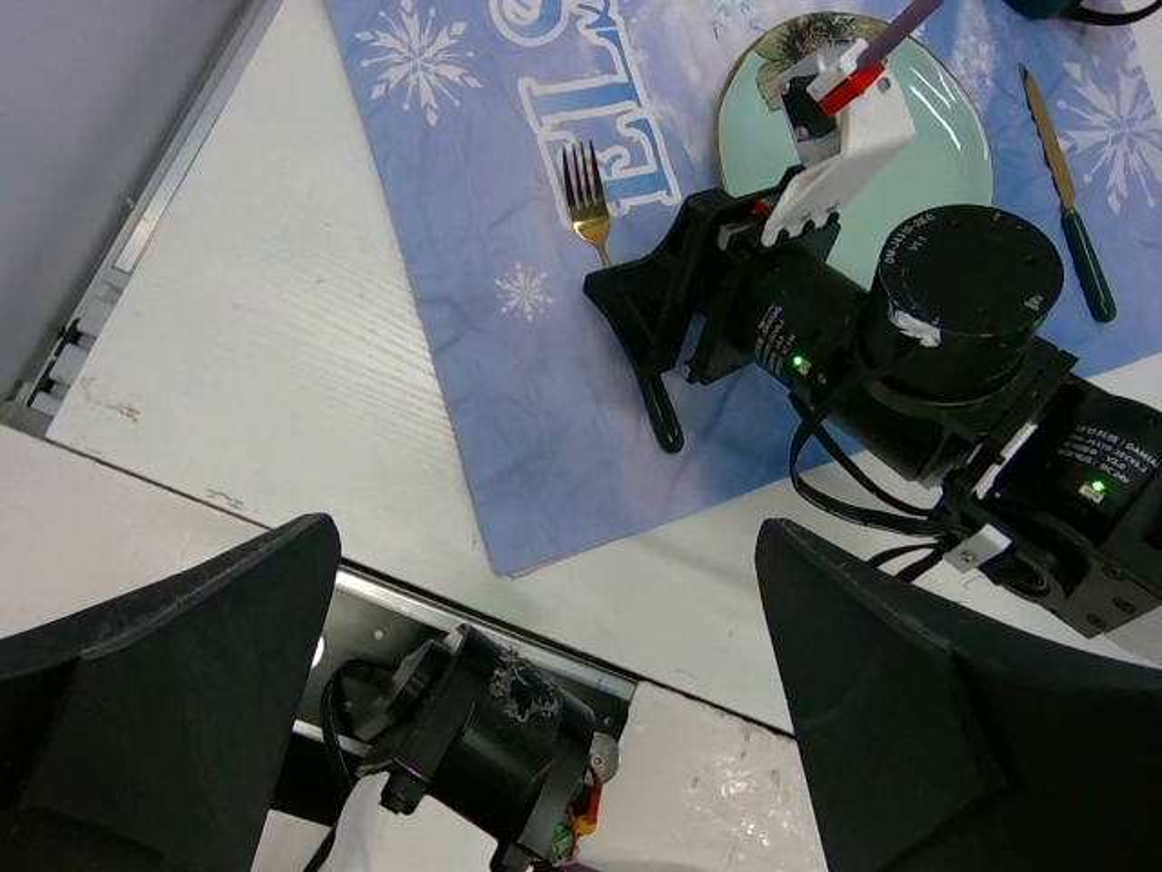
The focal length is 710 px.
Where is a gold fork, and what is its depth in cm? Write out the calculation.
Position in the image: (583, 177)
Endpoints: (574, 144), (596, 245)
Apparent size = sqrt((596 - 574)**2 + (245 - 144)**2) = 103 px
Physical size ~ 6.4 cm
Distance from the camera = focal length * physical size / apparent size = 710 * 6.4 / 103 = 44.1 cm
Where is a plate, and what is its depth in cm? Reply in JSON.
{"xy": [946, 164], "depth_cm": 47.9}
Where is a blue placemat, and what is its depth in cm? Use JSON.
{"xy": [474, 89], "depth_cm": 42.1}
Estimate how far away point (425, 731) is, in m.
0.254
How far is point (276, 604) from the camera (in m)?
0.119
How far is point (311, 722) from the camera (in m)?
0.376
